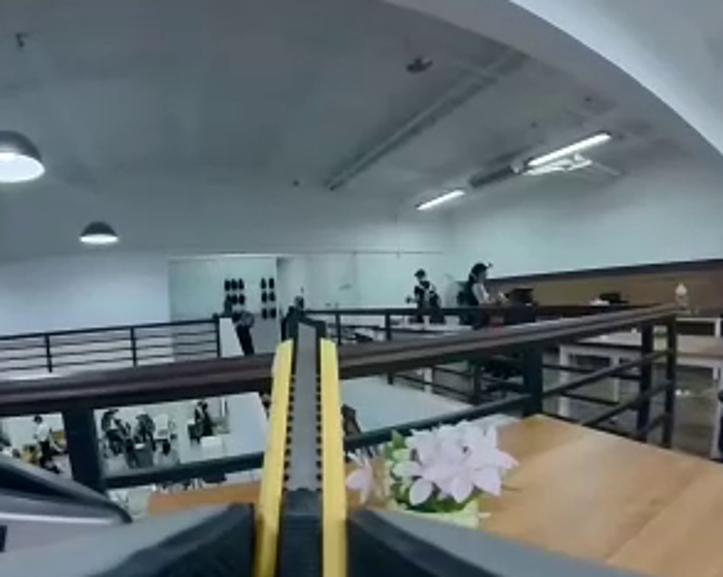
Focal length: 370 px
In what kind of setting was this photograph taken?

It was taken indoors on an upper level with railings that overlooks a lower floor where people are present.

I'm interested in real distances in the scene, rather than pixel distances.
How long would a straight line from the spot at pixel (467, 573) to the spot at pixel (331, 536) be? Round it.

5 centimetres

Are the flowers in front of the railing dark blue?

No, the flowers are pale pink or whitish rather than dark blue.

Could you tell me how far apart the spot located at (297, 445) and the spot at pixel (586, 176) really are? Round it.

648 centimetres

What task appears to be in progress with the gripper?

Unclear; no object is visibly being grasped.

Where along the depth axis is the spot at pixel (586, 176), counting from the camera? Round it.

532 centimetres

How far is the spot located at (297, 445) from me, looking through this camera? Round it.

12 centimetres

